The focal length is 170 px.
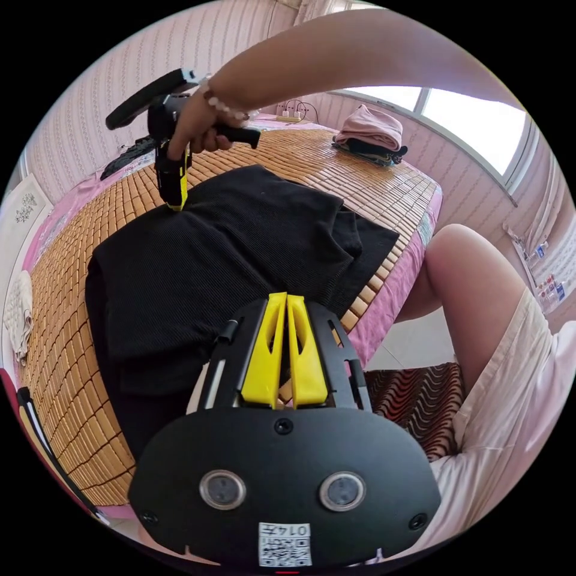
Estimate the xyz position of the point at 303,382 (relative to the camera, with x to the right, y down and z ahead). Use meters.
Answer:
(0.006, 0.038, 0.066)

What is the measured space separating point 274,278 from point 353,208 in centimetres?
27.0

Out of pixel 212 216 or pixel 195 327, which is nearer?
pixel 195 327

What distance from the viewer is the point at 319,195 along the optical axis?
0.951ft

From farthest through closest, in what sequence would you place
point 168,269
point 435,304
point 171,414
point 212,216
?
point 435,304, point 212,216, point 168,269, point 171,414

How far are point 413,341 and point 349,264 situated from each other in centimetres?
96.2

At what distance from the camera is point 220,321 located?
0.179 m

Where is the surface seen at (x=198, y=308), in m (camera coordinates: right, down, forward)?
(-0.107, 0.017, 0.181)

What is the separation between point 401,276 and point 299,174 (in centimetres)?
37.0

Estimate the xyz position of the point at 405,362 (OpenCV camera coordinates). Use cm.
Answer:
(65.0, 38.9, 77.5)

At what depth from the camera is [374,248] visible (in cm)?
27.3

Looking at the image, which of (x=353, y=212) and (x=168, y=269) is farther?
(x=353, y=212)

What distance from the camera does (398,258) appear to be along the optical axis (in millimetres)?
280

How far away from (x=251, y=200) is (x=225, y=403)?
306mm

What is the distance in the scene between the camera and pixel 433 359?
796 millimetres

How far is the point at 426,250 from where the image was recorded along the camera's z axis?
14.30 inches

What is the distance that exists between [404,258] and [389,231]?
63mm

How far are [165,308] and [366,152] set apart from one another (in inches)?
35.43

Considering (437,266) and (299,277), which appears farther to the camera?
(437,266)

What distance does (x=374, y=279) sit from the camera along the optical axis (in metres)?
0.246

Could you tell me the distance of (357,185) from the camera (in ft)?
1.345

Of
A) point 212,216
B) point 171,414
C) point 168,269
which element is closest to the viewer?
point 171,414

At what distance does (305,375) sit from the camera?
0.069m
